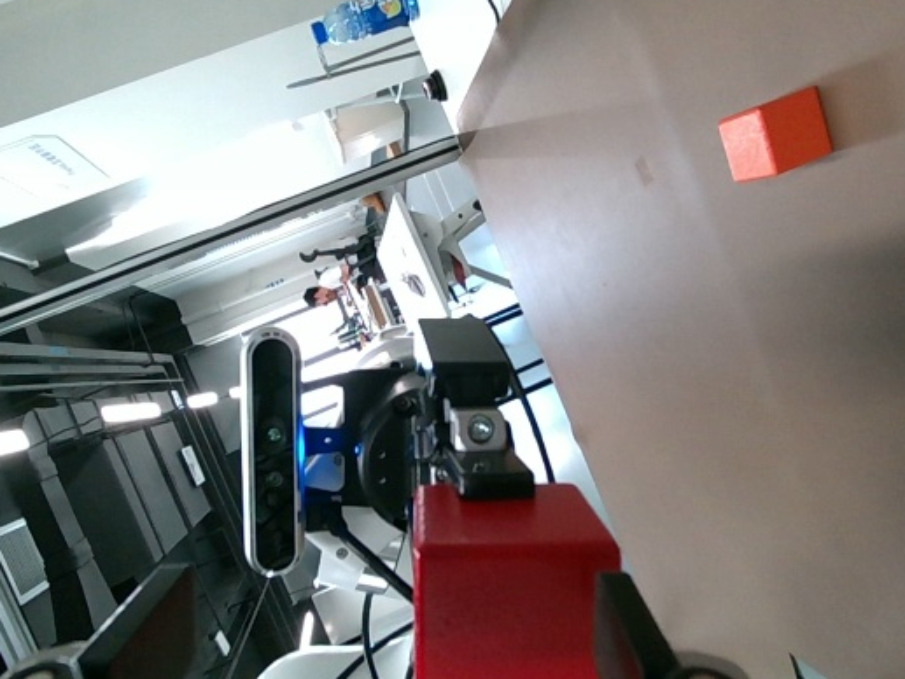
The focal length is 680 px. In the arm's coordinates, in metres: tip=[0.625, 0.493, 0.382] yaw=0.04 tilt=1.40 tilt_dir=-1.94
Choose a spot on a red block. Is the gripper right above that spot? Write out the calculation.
Red block: pixel (781, 135)
Where the gripper would land: right of the image
Error right in the image ~ -0.164 m
Error up in the image ~ -0.226 m
Image right, in the arm's axes = (cos(yaw), sin(yaw)) = (cos(0.04), sin(0.04)) = (0.999, 0.040)
Image up, in the arm's axes = (-sin(yaw), cos(yaw)) = (-0.040, 0.999)
Move = error right * image right + error up * image up = -0.164 * (0.999, 0.040) + (-0.226) * (-0.040, 0.999) = (-0.155, -0.232) m
Goal = tip + move = (0.625, 0.493) + (-0.155, -0.232) = (0.470, 0.261) m
Length of the move = sqrt((-0.155)**2 + (-0.232)**2) = 0.279 m
Lined up (within 0.02 m)? 0.279 >= 0.02, so no
